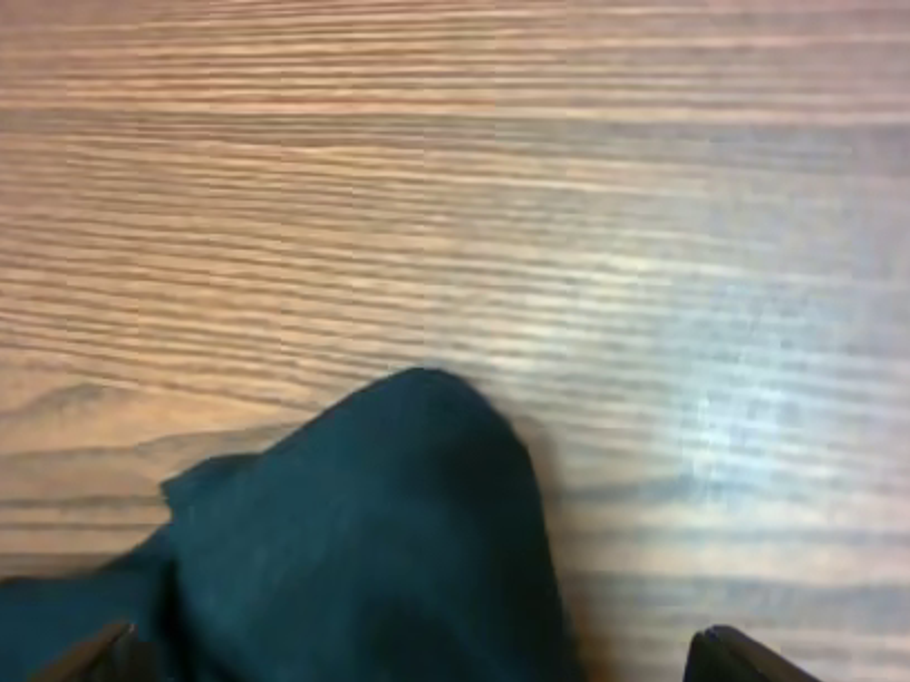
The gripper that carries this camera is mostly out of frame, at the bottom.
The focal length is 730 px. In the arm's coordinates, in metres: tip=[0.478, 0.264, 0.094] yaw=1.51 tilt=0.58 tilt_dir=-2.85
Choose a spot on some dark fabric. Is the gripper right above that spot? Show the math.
Dark fabric: pixel (395, 609)
Spot straight below the gripper: (490, 580)
Error right in the picture ≈ -0.022 m
Error up in the picture ≈ -0.007 m
Picture right, in the arm's axes = (cos(yaw), sin(yaw)) = (cos(1.51), sin(1.51)) = (0.061, 0.998)
Picture up, in the arm's axes = (-sin(yaw), cos(yaw)) = (-0.998, 0.061)
Move = error right × picture right + error up × picture up = -0.022 × (0.061, 0.998) + (-0.007) × (-0.998, 0.061) = (0.006, -0.022) m
Target = tip + move = (0.478, 0.264) + (0.006, -0.022) = (0.484, 0.242) m
Distance to move = √(0.006² + (-0.022)²) = 0.023 m
Lined up (within 0.02 m)? 0.023 ≥ 0.02, so no
